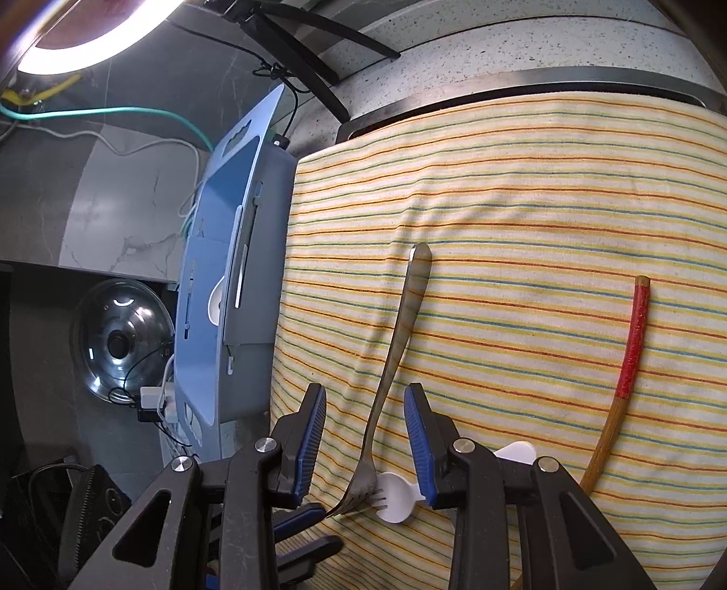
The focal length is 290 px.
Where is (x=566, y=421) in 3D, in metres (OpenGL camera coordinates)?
(0.083, -0.049, -0.086)

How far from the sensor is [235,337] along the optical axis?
0.205 meters

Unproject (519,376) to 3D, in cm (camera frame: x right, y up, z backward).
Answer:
(6.6, -3.3, -10.4)

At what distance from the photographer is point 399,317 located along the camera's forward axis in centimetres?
14.2

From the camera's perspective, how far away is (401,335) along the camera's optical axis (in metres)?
0.143

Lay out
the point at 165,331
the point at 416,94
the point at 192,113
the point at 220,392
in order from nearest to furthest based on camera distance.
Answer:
the point at 220,392 → the point at 416,94 → the point at 192,113 → the point at 165,331

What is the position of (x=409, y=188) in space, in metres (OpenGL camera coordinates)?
(0.026, 0.062, -0.156)

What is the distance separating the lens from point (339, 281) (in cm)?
18.3

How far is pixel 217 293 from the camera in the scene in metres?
0.322

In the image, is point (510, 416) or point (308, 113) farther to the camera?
point (308, 113)

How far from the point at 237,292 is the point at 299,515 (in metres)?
0.161

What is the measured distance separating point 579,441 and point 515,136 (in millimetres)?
145

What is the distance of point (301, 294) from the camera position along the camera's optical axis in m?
0.205

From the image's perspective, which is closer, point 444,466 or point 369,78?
point 444,466

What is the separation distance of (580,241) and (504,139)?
66 millimetres

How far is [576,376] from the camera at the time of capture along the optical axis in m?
0.087

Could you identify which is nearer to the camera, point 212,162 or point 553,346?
point 553,346

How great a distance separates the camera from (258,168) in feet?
0.679

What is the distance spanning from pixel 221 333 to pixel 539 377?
20.0cm

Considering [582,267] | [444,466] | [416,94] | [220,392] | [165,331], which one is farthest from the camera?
[165,331]

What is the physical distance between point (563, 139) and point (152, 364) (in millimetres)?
775

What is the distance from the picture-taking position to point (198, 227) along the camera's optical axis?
12.57 inches

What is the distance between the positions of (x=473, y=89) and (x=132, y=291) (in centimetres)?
74.9
